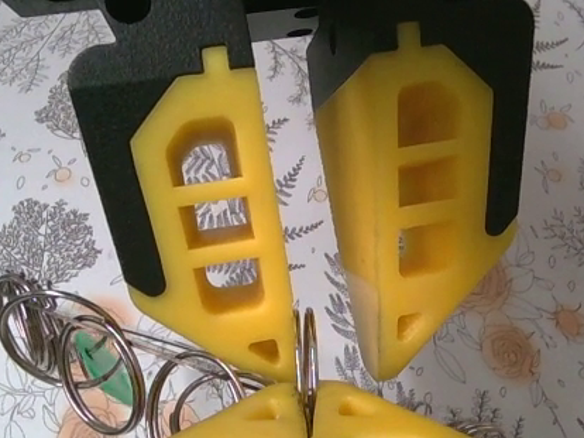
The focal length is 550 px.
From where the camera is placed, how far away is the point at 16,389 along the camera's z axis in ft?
0.833

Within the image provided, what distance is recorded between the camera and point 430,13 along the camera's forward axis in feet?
0.269

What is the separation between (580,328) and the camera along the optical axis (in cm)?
27.9

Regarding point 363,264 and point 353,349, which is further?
point 353,349

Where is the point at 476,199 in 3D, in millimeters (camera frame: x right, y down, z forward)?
(32, -3, 95)

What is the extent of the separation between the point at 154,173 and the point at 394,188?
40 mm

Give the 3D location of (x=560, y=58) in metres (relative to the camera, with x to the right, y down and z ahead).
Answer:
(0.184, -0.110, 0.369)

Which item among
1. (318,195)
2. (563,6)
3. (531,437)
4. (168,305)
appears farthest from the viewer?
(563,6)

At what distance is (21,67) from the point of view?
1.128ft

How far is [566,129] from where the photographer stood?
340mm

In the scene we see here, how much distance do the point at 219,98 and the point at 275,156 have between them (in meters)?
0.239

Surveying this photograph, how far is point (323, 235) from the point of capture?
298 millimetres

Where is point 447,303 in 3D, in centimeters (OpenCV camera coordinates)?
(2.9, 1.6, 10.3)

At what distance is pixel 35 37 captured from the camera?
14.02 inches

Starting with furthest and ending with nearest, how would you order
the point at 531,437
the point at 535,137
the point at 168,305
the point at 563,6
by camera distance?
the point at 563,6
the point at 535,137
the point at 531,437
the point at 168,305

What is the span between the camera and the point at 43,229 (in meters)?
0.292

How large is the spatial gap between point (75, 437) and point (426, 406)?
15.9cm

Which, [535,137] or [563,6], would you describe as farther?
[563,6]

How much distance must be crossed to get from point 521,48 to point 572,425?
0.758 ft

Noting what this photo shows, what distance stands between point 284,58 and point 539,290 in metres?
0.208

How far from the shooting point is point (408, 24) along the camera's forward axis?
82 mm

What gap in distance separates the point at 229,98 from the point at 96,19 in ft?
1.086
